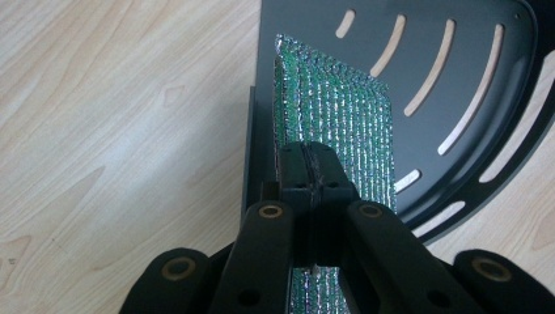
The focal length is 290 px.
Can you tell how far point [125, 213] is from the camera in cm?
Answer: 21.1
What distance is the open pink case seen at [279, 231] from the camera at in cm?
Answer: Not in this picture.
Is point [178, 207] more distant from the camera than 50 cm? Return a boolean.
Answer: False
